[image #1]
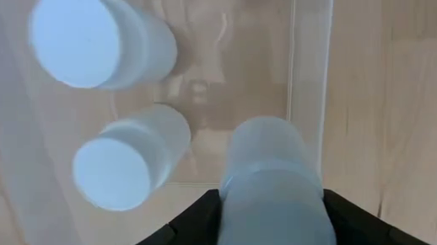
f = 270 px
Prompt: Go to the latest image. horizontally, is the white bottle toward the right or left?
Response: left

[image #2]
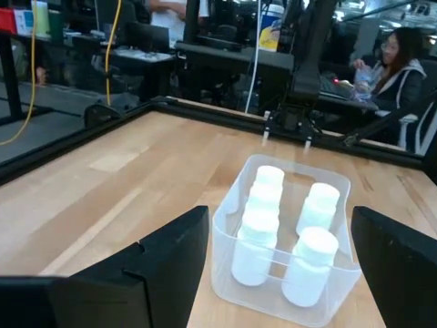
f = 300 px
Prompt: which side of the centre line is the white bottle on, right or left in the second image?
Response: right

